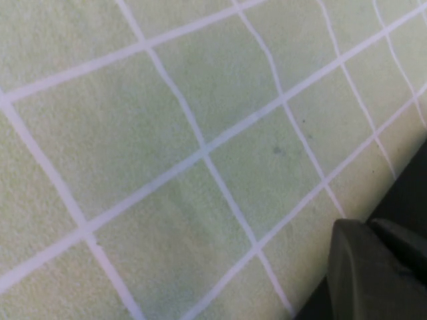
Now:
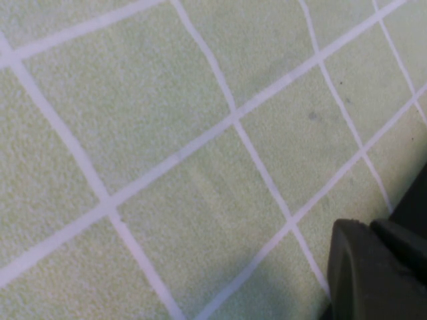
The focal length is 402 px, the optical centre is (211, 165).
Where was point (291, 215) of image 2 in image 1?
[257, 240]
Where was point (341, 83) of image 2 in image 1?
[303, 121]
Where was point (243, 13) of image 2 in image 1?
[212, 61]
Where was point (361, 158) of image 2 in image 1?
[323, 189]
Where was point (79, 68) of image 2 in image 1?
[63, 110]
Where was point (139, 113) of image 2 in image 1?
[115, 148]
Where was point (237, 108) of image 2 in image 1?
[206, 144]
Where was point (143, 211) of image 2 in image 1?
[117, 236]
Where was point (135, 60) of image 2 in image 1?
[113, 102]
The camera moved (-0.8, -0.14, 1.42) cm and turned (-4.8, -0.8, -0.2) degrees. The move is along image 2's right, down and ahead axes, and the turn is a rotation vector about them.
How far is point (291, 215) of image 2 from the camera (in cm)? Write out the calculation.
In image 1: (257, 240)
Lens distortion: small
With the camera's turn undone = (257, 240) rotated by (4.8, 0.8, 0.2) degrees = (262, 206)
Disparity in x = 262 - 291 = -29 px
Pixels from centre = 262 - 211 = 51 px
Depth = (focal length · move right - pixels from centre · move ahead) / disparity = (402 · (-0.8) - 51 · 1.42) / (-29) = (-321.6 - 72.42) / (-29) = -394.02 / (-29) = 13.6 cm
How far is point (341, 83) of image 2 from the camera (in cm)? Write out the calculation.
In image 1: (303, 121)
Lens distortion: small
With the camera's turn undone = (303, 121) rotated by (4.8, 0.8, 0.2) degrees = (310, 87)
Disparity in x = 310 - 341 = -31 px
Pixels from centre = 310 - 211 = 99 px
Depth = (focal length · move right - pixels from centre · move ahead) / disparity = (402 · (-0.8) - 99 · 1.42) / (-31) = (-321.6 - 140.58) / (-31) = -462.18 / (-31) = 14.9 cm
